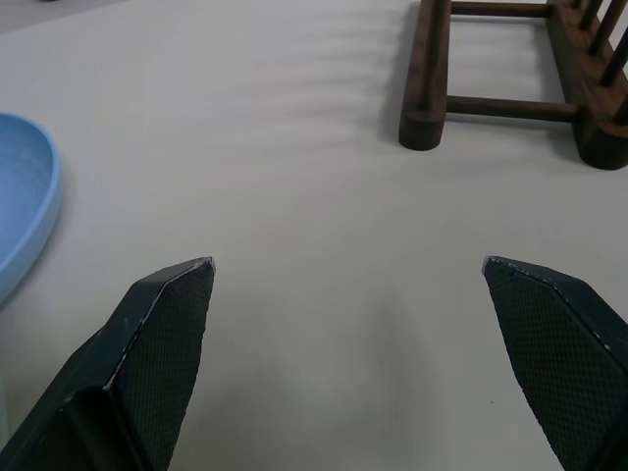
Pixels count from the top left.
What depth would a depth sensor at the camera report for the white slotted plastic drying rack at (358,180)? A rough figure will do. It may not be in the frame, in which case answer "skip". skip
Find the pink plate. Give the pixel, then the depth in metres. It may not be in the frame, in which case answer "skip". skip
Find the blue plate and give the pixel. It may not be in the frame, in which case answer "skip". (20,210)
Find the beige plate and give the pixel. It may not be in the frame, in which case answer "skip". skip
Where in the image do you see a rack, and how far from the camera (in metres)? It may not be in the frame, in which case answer "skip". (510,88), 0.24 m
